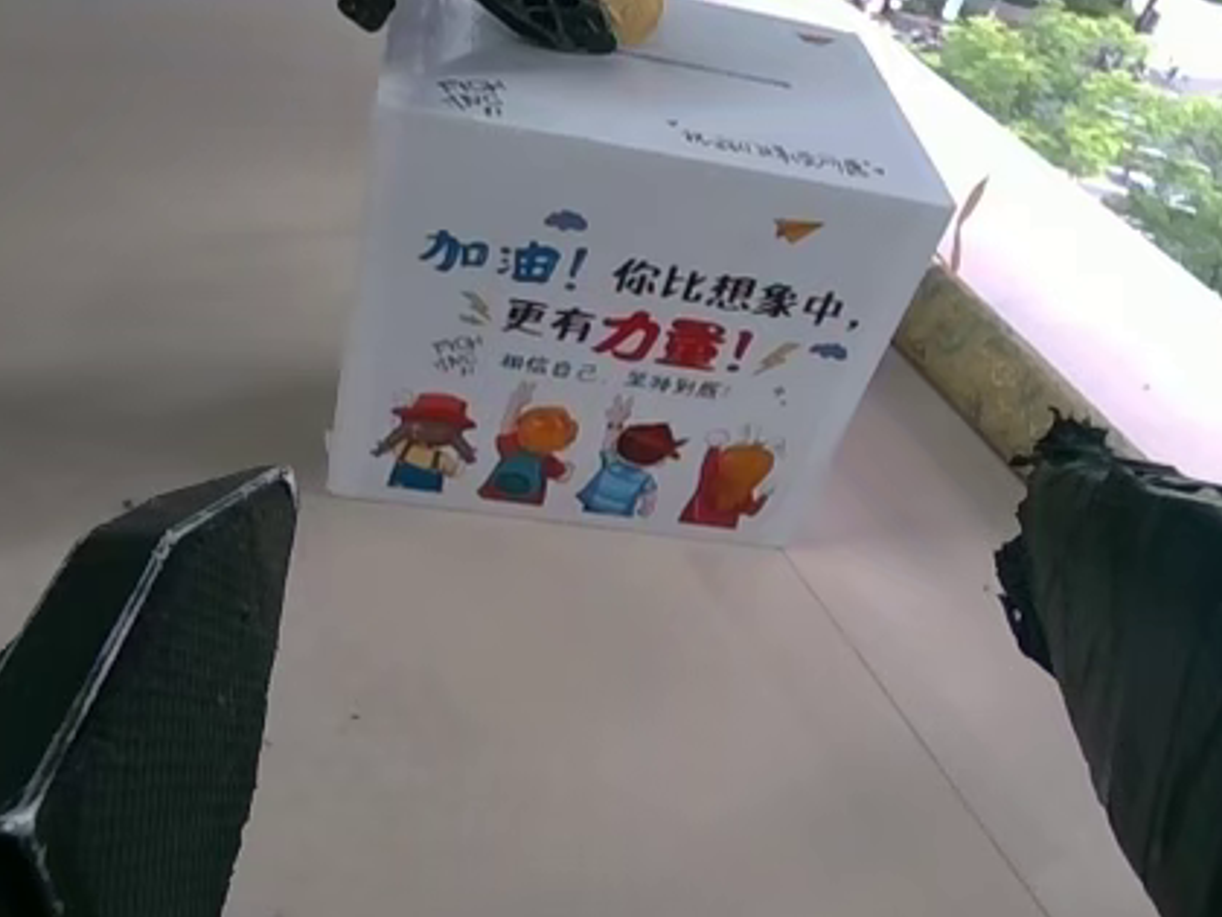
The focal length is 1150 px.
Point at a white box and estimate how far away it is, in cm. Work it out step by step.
Pixel: (644, 263)
Edges: (364, 225), (906, 300)
Size in pixels = √((906 - 364)² + (300 - 225)²) = 547 px
Actual size ≈ 16.8 cm
Distance from the camera = focal length · actual size / size in pixels = 1150 · 16.8 / 547 = 35.3 cm
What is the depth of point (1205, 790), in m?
0.075
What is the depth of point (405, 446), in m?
0.379
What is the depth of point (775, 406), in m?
0.377
